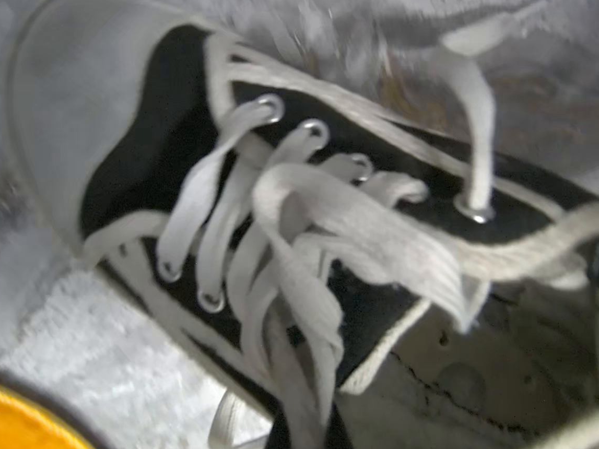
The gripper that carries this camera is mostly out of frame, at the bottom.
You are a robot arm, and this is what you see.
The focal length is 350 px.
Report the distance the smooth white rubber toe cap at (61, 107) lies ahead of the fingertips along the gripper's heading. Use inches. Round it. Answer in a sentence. Along the gripper's pointing direction, the smooth white rubber toe cap at (61, 107) lies ahead of the fingertips by 3 inches.
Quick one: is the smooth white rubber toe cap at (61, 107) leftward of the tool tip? yes
